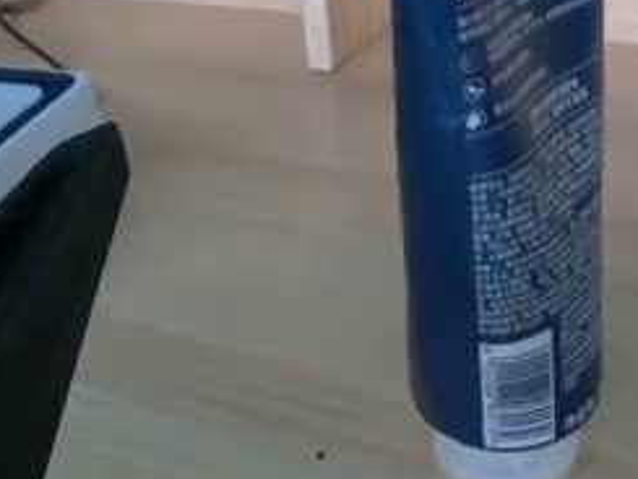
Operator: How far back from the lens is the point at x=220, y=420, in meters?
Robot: About 0.30 meters.
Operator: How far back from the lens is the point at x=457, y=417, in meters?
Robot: About 0.24 meters.
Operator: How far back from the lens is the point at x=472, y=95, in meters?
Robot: About 0.18 meters.
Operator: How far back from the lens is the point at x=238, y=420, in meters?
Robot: About 0.30 meters.
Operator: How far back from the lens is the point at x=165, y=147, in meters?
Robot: About 0.46 meters.
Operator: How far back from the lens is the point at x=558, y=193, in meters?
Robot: About 0.21 meters.
